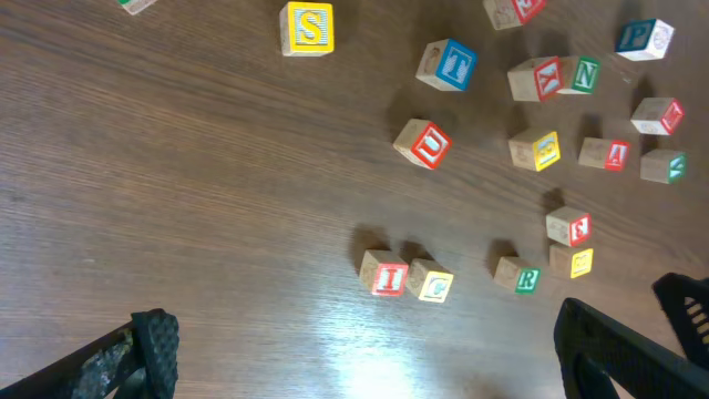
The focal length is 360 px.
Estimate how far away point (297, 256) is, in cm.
31.2
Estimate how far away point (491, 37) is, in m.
0.322
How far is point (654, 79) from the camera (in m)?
0.414
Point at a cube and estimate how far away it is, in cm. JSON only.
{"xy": [449, 60], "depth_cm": 27.9}
